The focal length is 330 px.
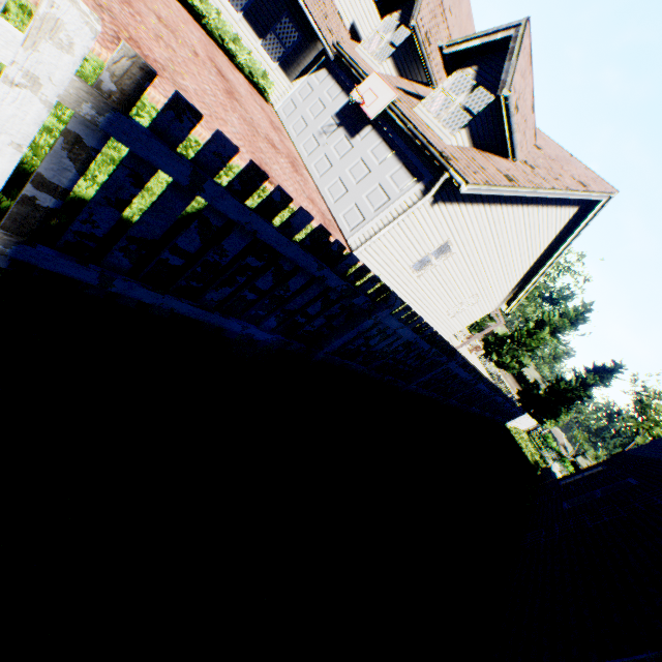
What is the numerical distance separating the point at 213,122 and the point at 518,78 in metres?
8.04

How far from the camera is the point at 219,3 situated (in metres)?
11.8

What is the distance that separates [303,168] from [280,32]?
613 cm

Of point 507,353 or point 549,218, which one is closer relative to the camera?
point 549,218

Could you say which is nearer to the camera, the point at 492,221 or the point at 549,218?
the point at 492,221

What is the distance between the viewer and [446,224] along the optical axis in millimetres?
10242

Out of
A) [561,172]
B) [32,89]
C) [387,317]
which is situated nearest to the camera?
[32,89]

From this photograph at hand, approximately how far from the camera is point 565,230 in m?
13.1

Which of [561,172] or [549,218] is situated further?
[549,218]

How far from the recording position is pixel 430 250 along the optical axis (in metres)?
11.0

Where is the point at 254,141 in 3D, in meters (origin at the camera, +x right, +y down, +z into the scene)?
(-1.94, -4.84, 8.45)

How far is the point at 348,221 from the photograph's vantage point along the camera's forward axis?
34.9ft

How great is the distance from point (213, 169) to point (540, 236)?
14414 millimetres

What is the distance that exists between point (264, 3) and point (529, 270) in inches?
588

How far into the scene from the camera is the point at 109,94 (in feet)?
4.09

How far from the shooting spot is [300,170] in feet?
37.6

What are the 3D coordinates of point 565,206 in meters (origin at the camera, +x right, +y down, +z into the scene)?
(8.27, -4.40, 11.69)

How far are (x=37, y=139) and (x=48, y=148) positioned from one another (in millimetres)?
165

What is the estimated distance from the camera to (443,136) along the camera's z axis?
31.9 ft

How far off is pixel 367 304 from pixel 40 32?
8.14ft

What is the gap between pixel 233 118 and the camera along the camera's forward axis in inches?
314

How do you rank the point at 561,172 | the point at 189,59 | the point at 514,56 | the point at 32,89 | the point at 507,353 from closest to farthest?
1. the point at 32,89
2. the point at 189,59
3. the point at 514,56
4. the point at 561,172
5. the point at 507,353

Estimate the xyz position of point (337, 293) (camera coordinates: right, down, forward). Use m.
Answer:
(0.06, -0.32, 2.82)
